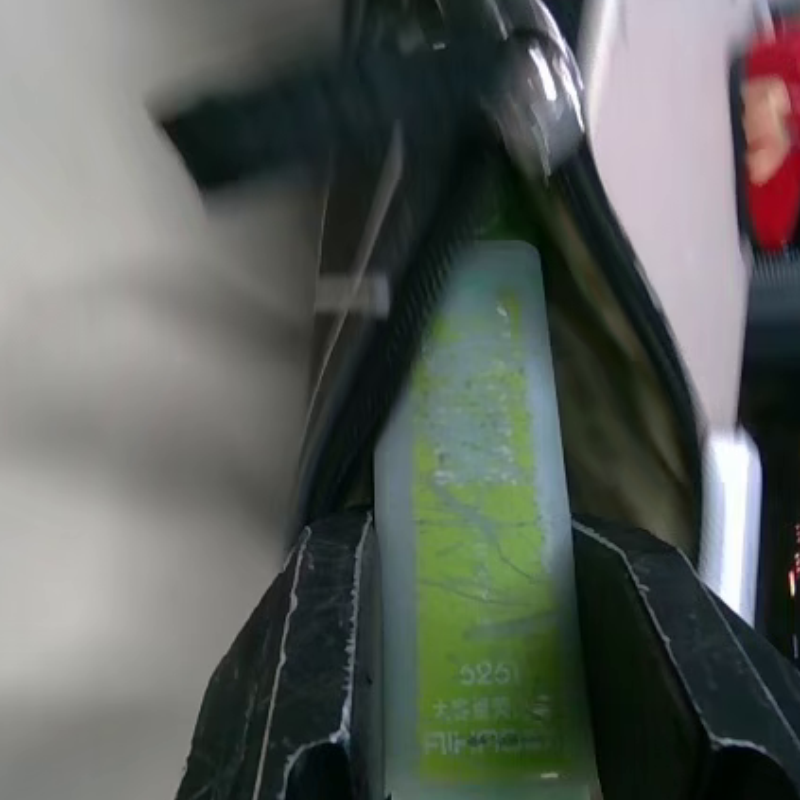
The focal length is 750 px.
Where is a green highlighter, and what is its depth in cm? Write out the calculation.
Position in the image: (488, 744)
Edge pixels: (380, 549), (569, 540)
Span in pixels = √((569 − 380)² + (549 − 540)²) = 189 px
Physical span ≈ 2.3 cm
Distance from the camera = focal length × physical span / span in pixels = 750 × 2.3 / 189 = 9.1 cm
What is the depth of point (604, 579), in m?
0.083
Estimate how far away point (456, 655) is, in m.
0.087
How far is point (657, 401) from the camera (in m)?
0.115
